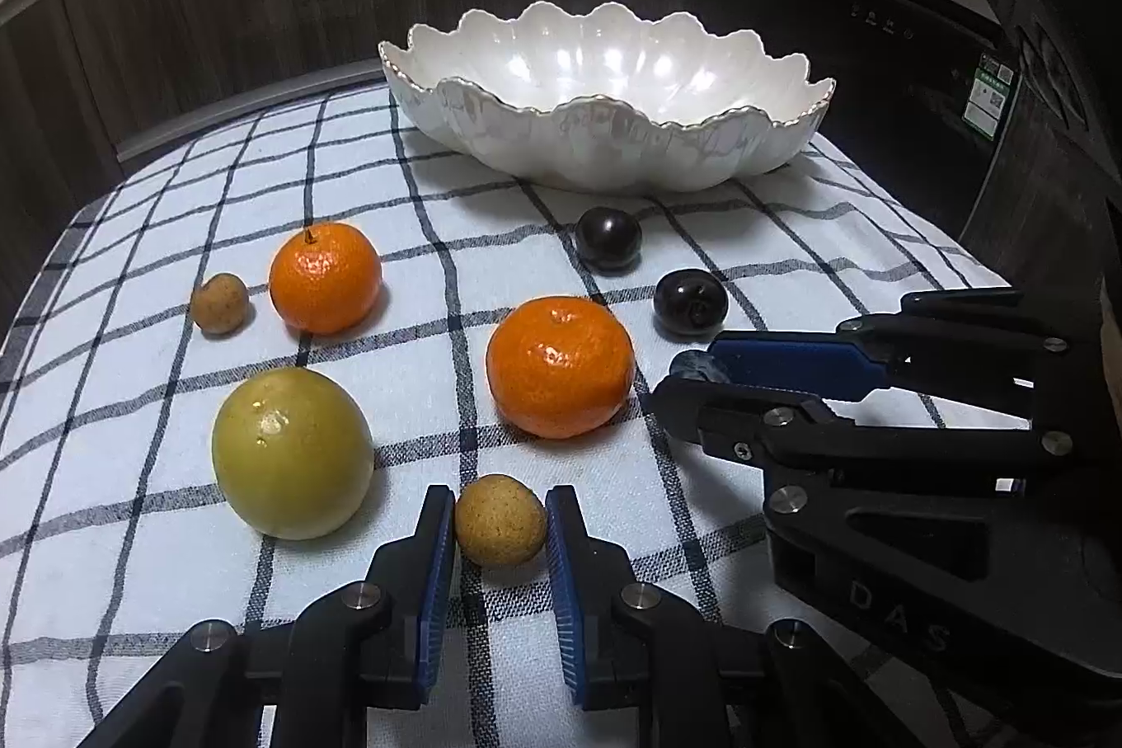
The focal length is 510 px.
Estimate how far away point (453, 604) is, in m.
0.124
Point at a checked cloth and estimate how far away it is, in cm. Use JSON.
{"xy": [95, 538], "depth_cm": 13.3}
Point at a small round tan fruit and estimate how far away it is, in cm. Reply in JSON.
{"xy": [498, 512], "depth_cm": 10.6}
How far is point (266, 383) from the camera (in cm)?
12.5
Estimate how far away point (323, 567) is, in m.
0.132
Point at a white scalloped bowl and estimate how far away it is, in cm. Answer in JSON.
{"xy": [608, 99], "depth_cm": 16.7}
